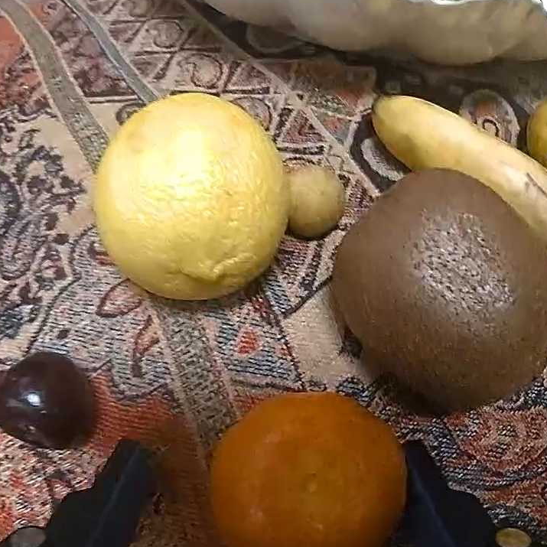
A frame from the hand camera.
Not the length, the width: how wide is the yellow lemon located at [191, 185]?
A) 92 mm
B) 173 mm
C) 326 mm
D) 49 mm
D
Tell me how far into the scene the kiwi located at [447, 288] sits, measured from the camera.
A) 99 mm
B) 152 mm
A
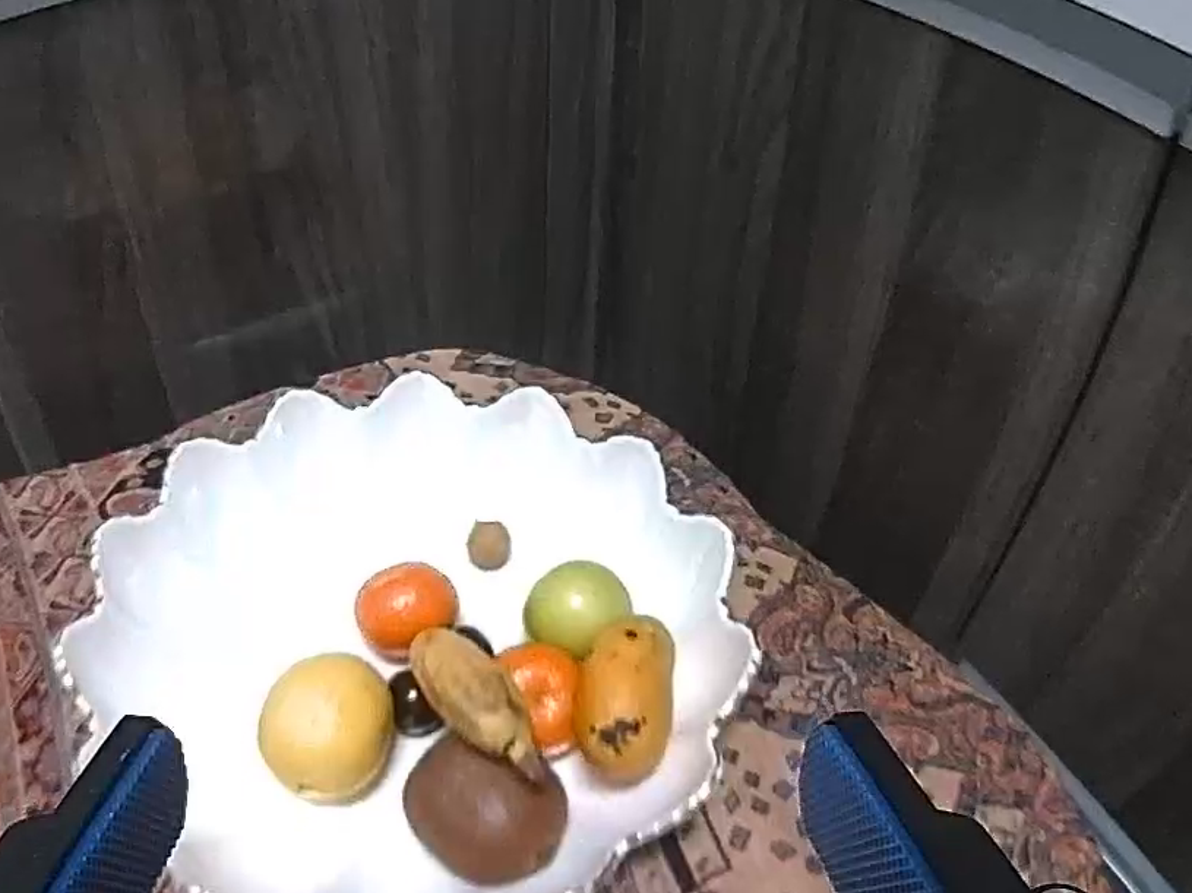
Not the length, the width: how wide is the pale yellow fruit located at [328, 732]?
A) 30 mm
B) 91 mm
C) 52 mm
C
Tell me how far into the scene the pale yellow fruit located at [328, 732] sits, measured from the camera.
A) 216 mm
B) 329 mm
B
